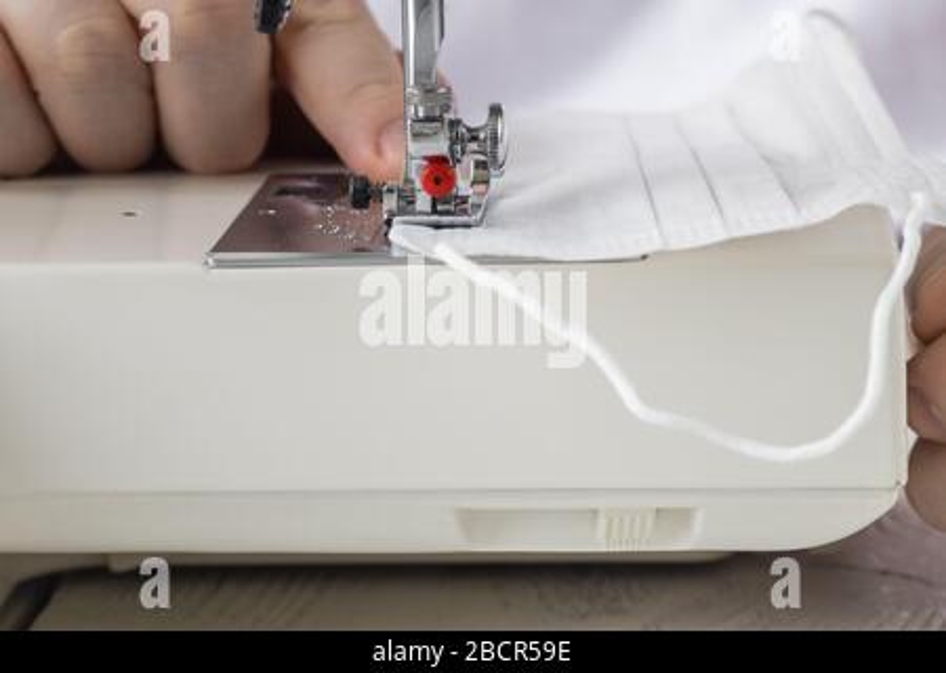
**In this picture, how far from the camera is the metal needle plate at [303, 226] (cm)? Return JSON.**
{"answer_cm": 42.2}

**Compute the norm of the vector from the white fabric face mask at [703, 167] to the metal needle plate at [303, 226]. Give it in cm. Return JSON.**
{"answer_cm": 7.9}

